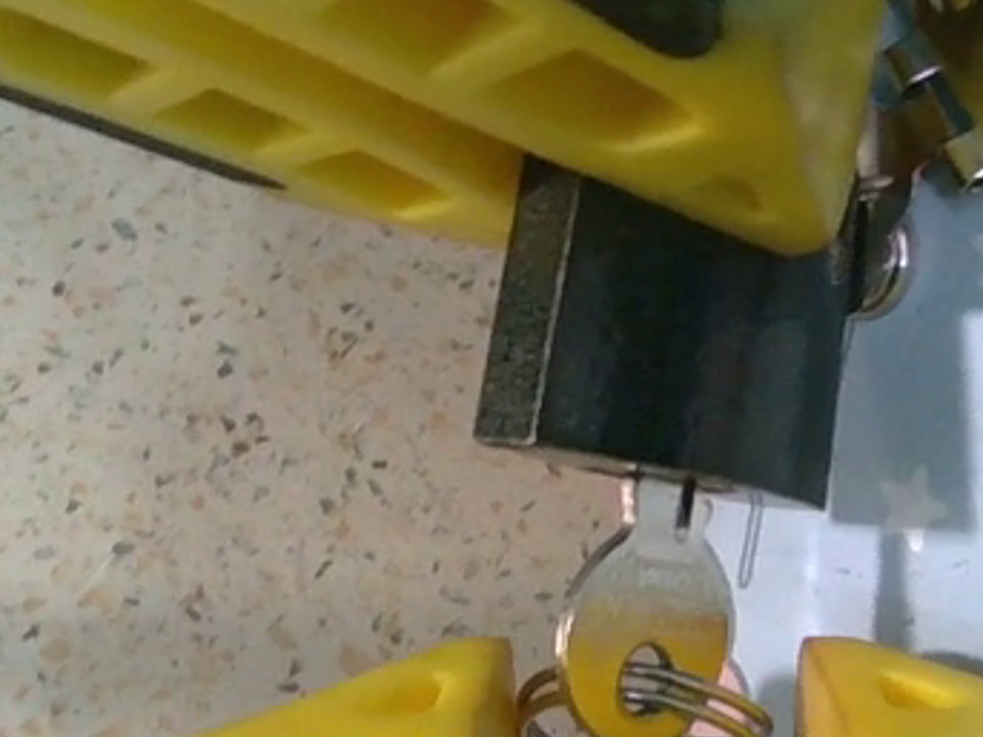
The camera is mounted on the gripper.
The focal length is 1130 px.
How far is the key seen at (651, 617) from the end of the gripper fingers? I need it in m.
0.013
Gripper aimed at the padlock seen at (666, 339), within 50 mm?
Yes
